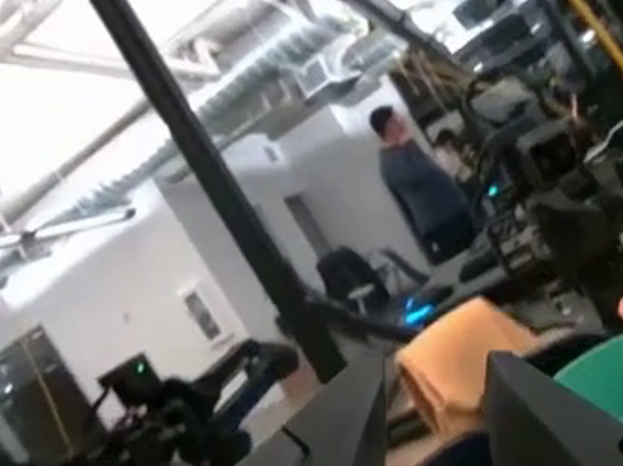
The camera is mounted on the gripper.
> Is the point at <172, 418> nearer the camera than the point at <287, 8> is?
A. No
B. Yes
B.
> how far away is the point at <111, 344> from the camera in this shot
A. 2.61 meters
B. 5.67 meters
B.
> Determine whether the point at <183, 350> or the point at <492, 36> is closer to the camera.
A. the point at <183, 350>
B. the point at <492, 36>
B.
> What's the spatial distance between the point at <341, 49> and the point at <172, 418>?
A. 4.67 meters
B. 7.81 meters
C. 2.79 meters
A.
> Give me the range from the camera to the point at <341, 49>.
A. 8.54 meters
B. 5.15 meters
B.
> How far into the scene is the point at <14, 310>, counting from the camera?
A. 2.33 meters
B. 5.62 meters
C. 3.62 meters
B.
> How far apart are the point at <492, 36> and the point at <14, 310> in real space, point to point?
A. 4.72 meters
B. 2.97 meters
A.
